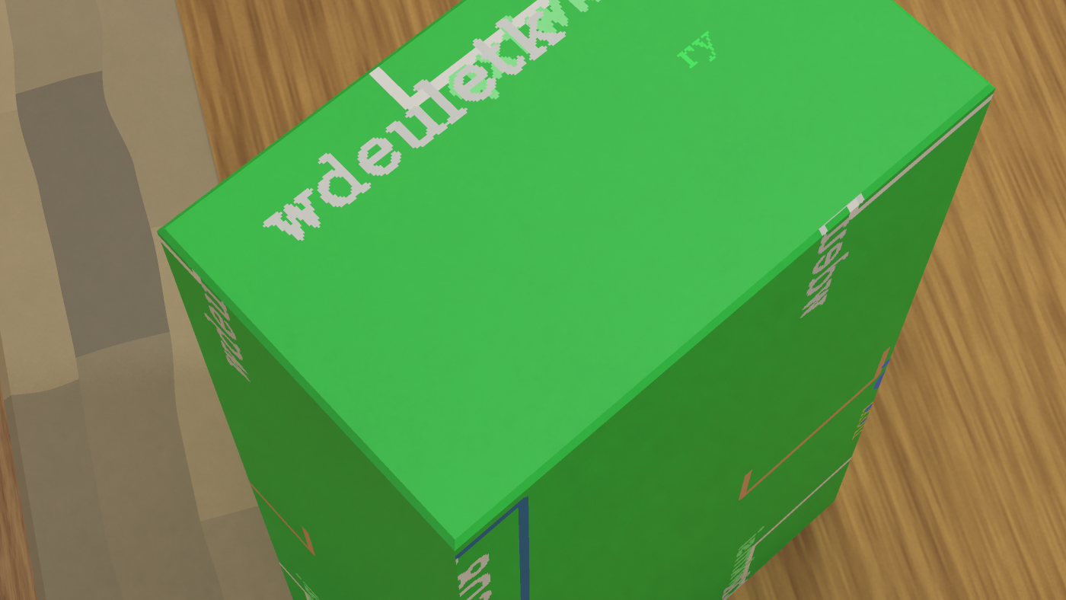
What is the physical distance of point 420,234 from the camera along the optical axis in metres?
0.255

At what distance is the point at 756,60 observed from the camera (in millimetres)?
266

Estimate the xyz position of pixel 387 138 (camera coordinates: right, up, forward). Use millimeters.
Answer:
(-18, 21, 261)

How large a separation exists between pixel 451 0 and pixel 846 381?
16.7 cm

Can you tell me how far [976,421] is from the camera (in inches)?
16.39

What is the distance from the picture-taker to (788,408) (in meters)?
0.314

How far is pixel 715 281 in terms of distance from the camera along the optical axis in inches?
9.93

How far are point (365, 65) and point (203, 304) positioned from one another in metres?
0.196

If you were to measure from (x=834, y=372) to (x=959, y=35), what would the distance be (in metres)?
0.160

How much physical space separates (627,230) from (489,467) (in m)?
0.036

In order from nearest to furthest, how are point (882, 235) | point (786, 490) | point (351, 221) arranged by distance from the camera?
point (351, 221) → point (882, 235) → point (786, 490)

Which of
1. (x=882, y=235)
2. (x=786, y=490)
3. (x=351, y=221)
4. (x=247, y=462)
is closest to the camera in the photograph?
(x=351, y=221)

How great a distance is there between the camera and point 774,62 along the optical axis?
265mm

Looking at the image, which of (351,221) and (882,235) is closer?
(351,221)

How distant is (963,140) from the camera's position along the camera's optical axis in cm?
27.2

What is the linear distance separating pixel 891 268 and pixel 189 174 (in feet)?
0.635

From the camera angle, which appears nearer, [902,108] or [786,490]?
[902,108]

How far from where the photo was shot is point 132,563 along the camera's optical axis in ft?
1.326

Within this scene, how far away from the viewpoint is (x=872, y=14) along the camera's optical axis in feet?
0.881

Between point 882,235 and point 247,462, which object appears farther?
point 247,462

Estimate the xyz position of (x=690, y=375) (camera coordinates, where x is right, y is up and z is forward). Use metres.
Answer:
(0.020, -0.010, 0.258)

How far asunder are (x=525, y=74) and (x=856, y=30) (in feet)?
0.143

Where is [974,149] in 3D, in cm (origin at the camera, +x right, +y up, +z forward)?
(9.5, 3.3, 44.3)
